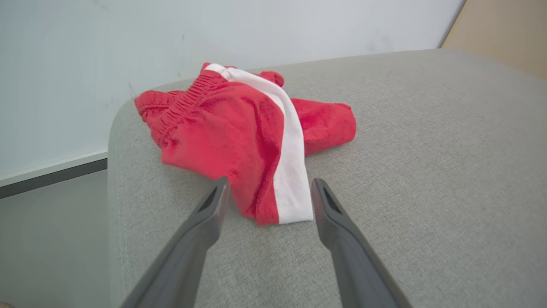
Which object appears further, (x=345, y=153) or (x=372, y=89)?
(x=372, y=89)

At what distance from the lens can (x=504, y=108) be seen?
0.932 feet

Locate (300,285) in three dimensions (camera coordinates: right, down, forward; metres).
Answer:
(0.019, 0.080, 0.143)

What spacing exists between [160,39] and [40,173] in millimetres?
494

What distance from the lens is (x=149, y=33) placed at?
18.37 inches

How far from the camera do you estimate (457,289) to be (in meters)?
0.137

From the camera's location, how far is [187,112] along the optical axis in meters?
0.141

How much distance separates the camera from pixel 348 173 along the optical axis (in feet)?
0.653

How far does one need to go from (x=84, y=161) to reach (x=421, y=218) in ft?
2.580

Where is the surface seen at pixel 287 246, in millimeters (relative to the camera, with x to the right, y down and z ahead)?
(11, 58, 159)

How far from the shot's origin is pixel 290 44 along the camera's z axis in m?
0.639

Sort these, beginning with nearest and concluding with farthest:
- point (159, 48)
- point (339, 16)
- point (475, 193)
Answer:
point (475, 193) → point (159, 48) → point (339, 16)

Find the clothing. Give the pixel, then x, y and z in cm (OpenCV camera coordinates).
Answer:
(222, 128), at (-3.3, -2.7, 13.4)

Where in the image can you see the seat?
[427,149]

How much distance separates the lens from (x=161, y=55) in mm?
507

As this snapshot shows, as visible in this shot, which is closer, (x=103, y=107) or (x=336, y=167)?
(x=336, y=167)

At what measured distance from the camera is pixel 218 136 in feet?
0.444

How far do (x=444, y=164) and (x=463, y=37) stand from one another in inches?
35.93

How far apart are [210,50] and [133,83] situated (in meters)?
0.213
